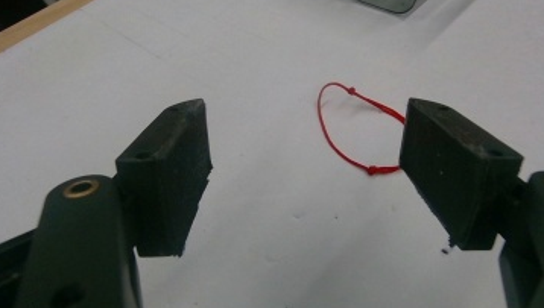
Estimate depth: the spot at (216, 69). [cm]
~24cm.
Estimate depth: the spot at (72, 225). [cm]
~6cm.
Estimate depth: the spot at (532, 132). [cm]
~16cm.
Estimate depth: the spot at (14, 202). [cm]
~20cm.
Estimate depth: the spot at (254, 11). [cm]
~28cm.
